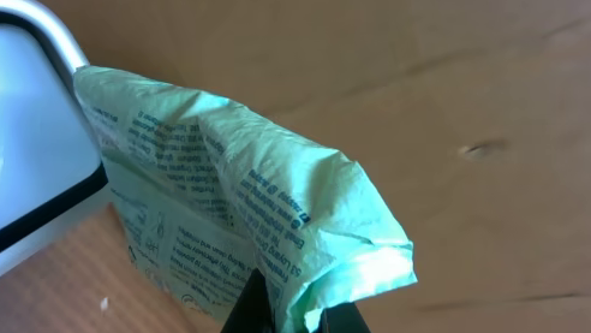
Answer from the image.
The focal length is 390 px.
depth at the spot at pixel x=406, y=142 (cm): 19
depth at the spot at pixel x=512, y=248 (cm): 20
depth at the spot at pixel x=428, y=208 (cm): 21
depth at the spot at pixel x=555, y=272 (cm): 20
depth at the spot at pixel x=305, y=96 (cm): 20
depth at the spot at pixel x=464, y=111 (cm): 18
